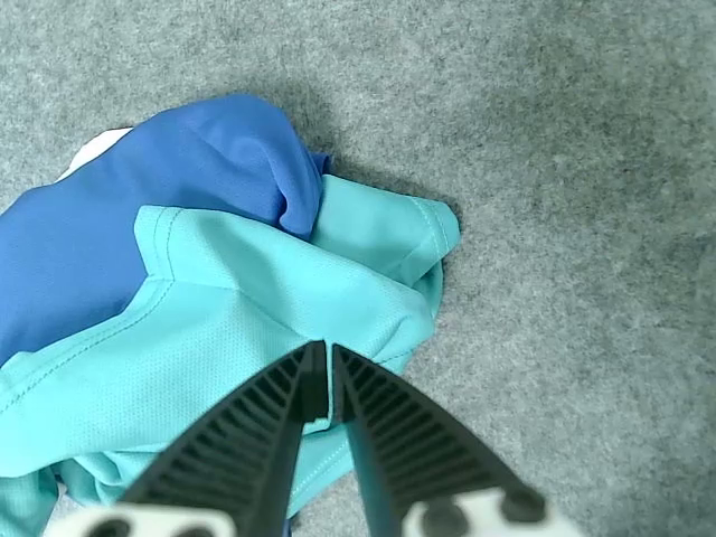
[INFO] nearest to cam (the spot at column 41, row 269|the spot at column 30, row 30): The spot at column 41, row 269.
[INFO] nearer item, the spot at column 110, row 369 vs the spot at column 133, row 237: The spot at column 110, row 369.
[INFO] lens-to-teal shirt located at column 225, row 324 distance: 20 cm.
[INFO] the spot at column 119, row 79 rearward offset from the spot at column 323, row 177: 5 cm.
[INFO] the spot at column 247, row 143 distance from viewpoint: 23 cm.
